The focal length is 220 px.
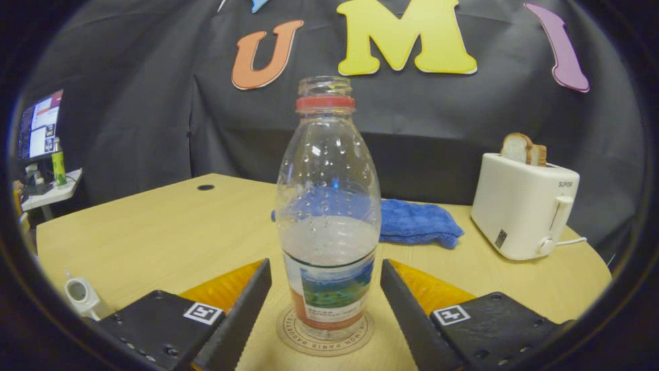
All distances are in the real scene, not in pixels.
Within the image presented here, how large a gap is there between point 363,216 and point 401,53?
481 mm

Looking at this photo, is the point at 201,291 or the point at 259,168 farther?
the point at 259,168

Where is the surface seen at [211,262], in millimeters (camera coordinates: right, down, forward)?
(-160, 122, 244)

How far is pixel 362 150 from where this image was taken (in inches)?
4.16

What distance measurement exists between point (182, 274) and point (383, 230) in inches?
12.19

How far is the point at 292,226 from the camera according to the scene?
0.103 metres

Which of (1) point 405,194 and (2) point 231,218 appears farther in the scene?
(1) point 405,194

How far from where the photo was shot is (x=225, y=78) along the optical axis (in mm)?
674

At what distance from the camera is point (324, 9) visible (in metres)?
0.447

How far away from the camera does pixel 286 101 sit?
1.816 feet

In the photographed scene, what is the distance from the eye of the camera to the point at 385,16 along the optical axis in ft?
1.220

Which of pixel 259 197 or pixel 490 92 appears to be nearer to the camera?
pixel 490 92

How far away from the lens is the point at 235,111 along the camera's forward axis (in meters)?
0.661

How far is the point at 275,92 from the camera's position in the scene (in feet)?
1.868

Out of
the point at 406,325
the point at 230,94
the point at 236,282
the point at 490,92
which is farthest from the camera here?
the point at 230,94

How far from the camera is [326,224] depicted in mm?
99

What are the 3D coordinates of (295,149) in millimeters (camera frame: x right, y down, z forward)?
(-17, -20, 103)

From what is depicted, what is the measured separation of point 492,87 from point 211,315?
0.543 meters

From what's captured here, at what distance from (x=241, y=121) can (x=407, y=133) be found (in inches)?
21.00

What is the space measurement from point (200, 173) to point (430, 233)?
97.0cm

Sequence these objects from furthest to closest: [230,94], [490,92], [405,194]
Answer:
[230,94]
[405,194]
[490,92]

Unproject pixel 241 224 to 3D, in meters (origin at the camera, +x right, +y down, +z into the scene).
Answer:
(-0.163, 0.085, 0.368)

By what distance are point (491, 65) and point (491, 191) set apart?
1.006 ft
